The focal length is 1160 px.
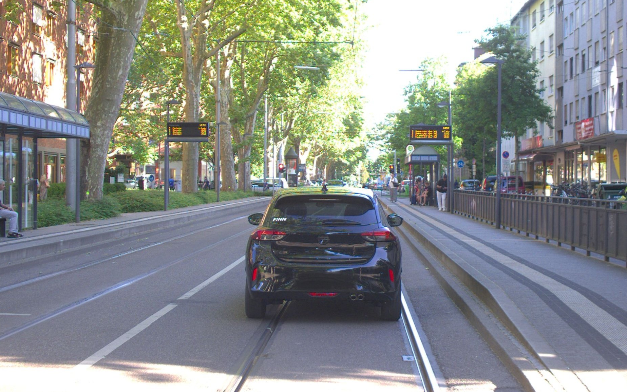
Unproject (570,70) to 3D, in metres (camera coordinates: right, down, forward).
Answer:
(16.72, -8.14, 75.68)

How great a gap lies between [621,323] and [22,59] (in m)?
59.7

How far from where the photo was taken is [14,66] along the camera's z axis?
212 ft

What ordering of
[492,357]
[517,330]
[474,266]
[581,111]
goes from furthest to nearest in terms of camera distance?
[581,111], [474,266], [517,330], [492,357]

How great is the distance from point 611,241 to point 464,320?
6.90 meters

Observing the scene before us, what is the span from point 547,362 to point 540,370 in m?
0.29

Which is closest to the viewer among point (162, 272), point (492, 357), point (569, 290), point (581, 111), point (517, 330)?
point (492, 357)

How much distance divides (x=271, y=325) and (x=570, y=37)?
2620 inches

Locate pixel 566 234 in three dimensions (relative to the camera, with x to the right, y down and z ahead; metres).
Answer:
(4.96, 0.74, 22.84)

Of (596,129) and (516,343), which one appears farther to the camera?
(596,129)

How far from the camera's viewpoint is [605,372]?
28.0ft

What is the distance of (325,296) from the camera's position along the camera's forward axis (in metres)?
11.7

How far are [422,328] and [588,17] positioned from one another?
60.5 m

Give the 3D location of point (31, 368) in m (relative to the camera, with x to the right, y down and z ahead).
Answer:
(-2.24, 1.36, 9.24)

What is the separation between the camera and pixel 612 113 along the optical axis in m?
62.2

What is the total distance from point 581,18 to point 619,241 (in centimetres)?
5674

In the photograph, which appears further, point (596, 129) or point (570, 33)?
point (570, 33)

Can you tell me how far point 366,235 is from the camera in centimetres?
1183

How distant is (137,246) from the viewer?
25706 millimetres

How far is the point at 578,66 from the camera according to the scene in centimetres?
7281

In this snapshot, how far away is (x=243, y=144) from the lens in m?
79.8

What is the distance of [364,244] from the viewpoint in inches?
467

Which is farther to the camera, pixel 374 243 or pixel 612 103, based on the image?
pixel 612 103
